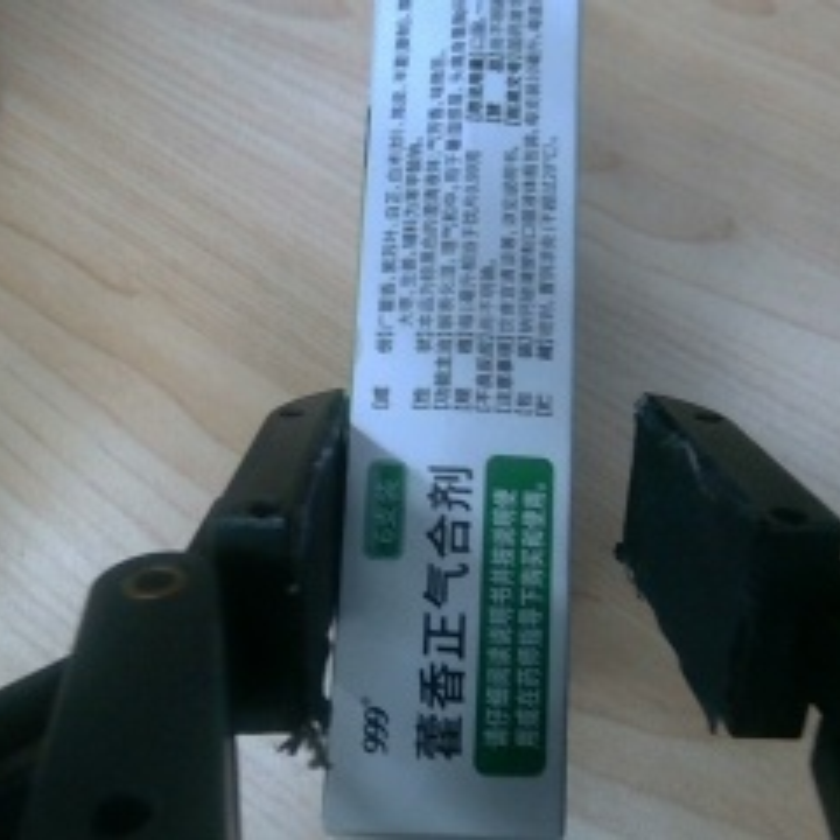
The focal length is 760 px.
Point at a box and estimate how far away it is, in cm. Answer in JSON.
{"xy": [449, 638], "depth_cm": 7.9}
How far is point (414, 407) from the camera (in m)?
0.083
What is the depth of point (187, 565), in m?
0.071
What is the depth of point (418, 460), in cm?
8.2
